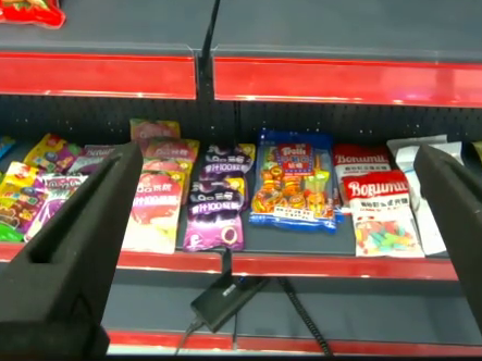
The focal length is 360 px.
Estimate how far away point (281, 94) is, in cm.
35.3
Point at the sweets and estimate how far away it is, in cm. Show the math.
Location: (287, 182)
Edge pixels: (256, 178), (335, 183)
Apparent size = sqrt((335 - 256)^2 + (183 - 178)^2) = 79 px
Actual size: about 15.8 cm
Distance from the camera = focal length * actual size / apparent size = 360 * 15.8 / 79 = 72.0 cm
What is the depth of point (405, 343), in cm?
91.0
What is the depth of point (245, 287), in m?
0.949
